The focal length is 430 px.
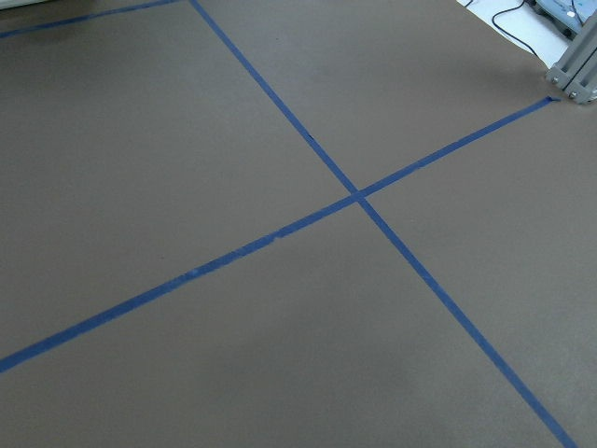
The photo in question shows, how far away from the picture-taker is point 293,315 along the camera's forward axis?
1.221ft

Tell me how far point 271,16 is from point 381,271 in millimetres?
414

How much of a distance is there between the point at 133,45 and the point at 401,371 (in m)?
0.487

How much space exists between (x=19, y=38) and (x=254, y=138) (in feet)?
1.043

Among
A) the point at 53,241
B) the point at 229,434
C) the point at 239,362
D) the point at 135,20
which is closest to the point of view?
the point at 229,434

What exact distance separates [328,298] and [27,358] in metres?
0.242

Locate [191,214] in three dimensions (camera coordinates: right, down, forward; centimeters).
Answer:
(-10.4, -0.8, 41.5)

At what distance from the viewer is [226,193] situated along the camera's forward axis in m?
0.434

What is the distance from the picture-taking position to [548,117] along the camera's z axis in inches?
22.53

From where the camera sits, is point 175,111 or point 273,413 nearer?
point 273,413

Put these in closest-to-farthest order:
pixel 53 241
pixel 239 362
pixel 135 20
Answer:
pixel 239 362 < pixel 53 241 < pixel 135 20

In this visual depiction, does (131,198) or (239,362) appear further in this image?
(131,198)

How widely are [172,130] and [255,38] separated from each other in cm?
19.9

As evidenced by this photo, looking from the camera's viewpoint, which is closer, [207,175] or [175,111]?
[207,175]

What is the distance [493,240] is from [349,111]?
223 mm

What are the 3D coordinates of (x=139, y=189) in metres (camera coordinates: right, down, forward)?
(-0.157, -0.033, 0.423)

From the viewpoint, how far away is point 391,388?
35.0 cm

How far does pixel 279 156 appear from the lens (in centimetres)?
47.0

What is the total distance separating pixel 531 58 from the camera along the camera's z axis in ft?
2.112

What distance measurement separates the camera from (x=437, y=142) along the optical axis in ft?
1.694

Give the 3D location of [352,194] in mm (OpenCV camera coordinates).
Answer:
(55, -30, 455)

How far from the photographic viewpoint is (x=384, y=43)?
0.616 metres

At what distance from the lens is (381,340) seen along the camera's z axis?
0.371m
